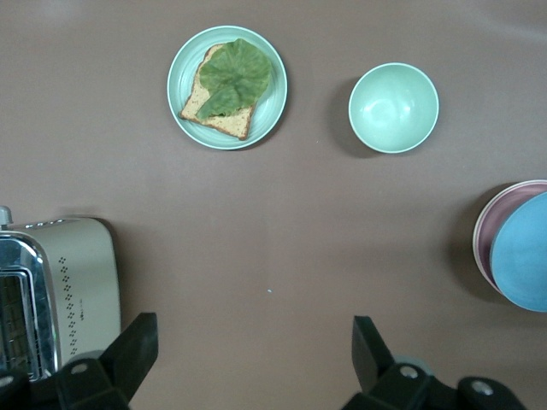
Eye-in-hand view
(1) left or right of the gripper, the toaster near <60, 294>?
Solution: left
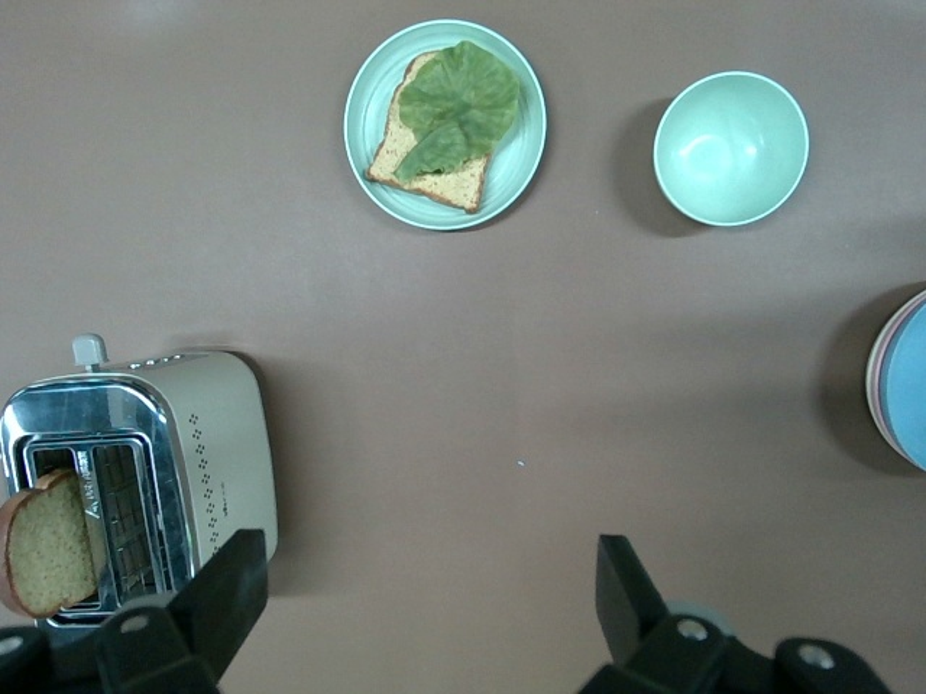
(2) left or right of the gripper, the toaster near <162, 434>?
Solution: left
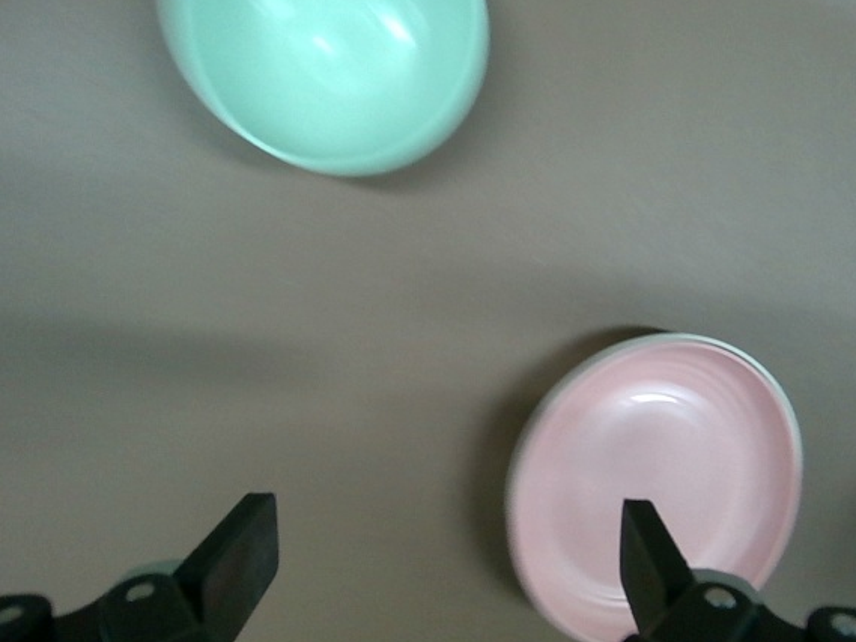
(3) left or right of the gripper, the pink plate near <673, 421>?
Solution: right
